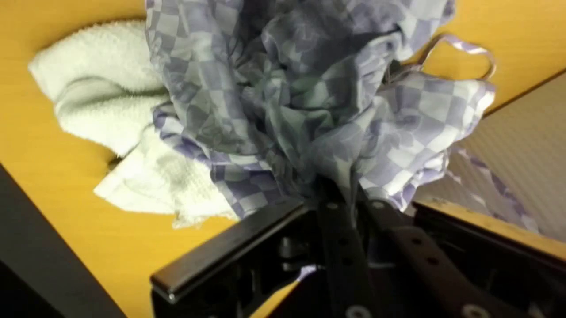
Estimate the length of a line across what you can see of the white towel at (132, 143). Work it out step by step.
True size: about 18.6 cm
Opposite edges: (79, 31), (166, 213)
Size in the image = sqrt((166 - 79)^2 + (213 - 31)^2) = 202 px
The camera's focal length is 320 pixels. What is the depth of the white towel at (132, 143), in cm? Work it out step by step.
Depth = focal length * true size / size in the image = 320 * 18.6 / 202 = 29.5 cm
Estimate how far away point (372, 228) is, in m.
0.117
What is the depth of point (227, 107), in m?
0.159
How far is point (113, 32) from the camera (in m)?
0.256
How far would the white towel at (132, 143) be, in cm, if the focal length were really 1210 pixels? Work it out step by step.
Depth = focal length * true size / size in the image = 1210 * 18.6 / 202 = 111.4 cm
